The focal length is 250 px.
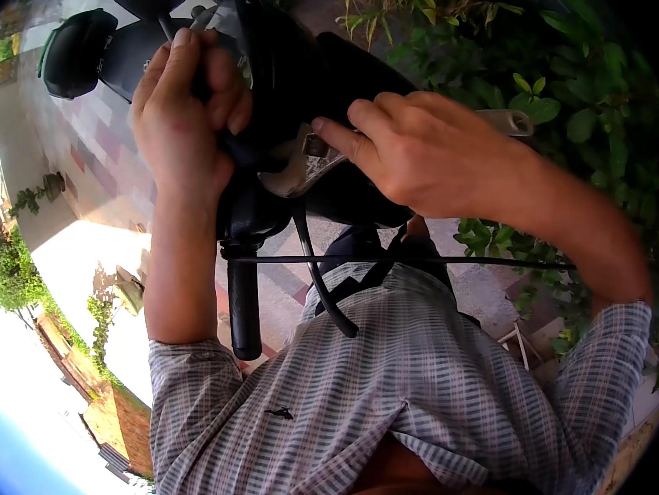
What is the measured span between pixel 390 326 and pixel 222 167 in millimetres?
241

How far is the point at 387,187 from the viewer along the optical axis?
0.490 ft

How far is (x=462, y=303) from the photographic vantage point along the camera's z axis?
1.448 m

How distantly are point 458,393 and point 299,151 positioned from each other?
248 mm

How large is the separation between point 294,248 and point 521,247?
130.4 centimetres

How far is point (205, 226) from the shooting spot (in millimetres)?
193

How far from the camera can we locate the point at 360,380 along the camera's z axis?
0.709 ft

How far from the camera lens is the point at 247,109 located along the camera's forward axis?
5.97 inches

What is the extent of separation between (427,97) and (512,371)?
0.254 meters

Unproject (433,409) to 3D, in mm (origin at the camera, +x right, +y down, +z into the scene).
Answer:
(87, 130, 162)

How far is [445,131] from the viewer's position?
0.131 metres

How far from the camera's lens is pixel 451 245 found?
1258 millimetres

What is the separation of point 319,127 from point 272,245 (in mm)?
1524

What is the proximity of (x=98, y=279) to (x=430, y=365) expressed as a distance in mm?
4235

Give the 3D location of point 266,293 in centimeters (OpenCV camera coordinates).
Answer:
(-50.8, 37.5, 198.2)

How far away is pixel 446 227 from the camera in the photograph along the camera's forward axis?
1.281 m

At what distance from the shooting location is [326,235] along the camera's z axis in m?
1.505

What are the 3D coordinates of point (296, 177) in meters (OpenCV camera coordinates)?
(-0.026, -0.056, 0.196)
